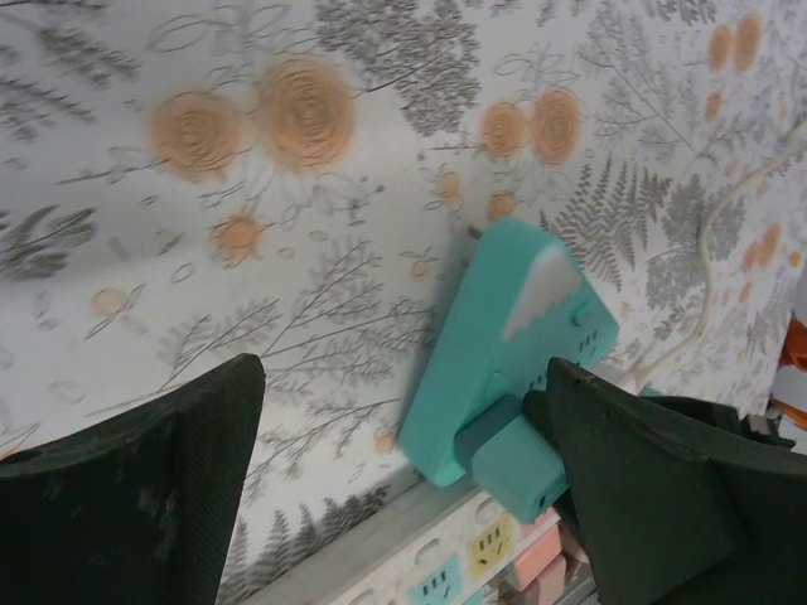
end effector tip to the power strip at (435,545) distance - 15.6 cm
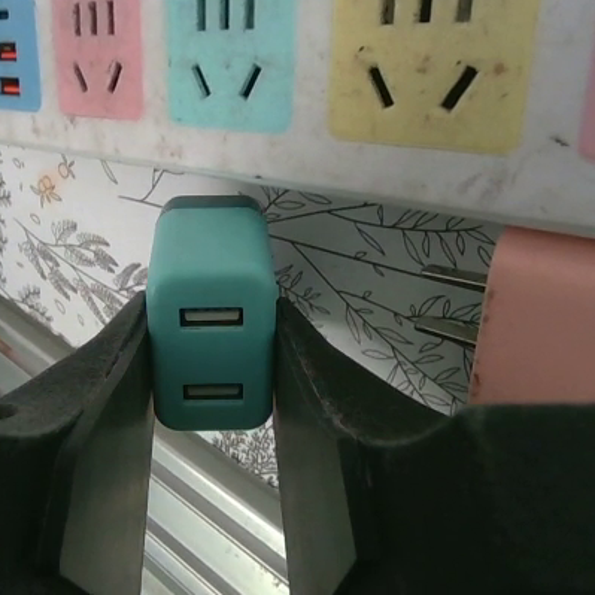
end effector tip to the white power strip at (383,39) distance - 7.8 cm
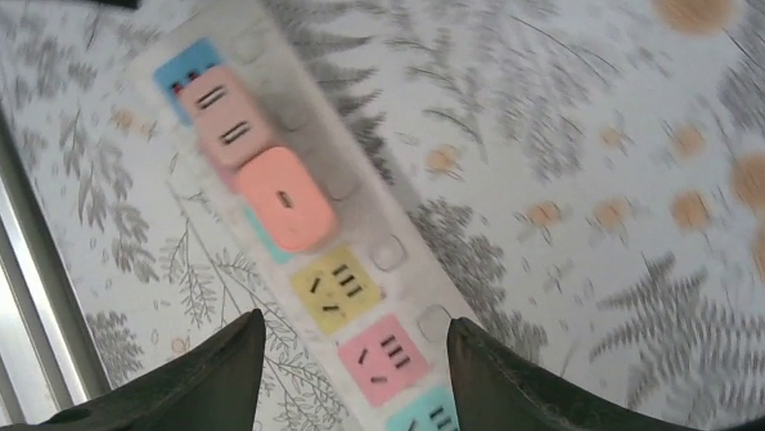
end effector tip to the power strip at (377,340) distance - 9.9 cm
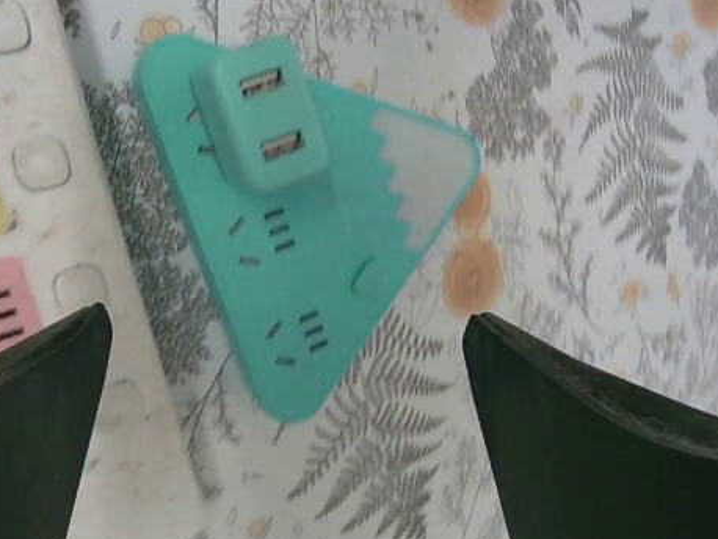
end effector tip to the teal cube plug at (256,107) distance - 6.1 cm
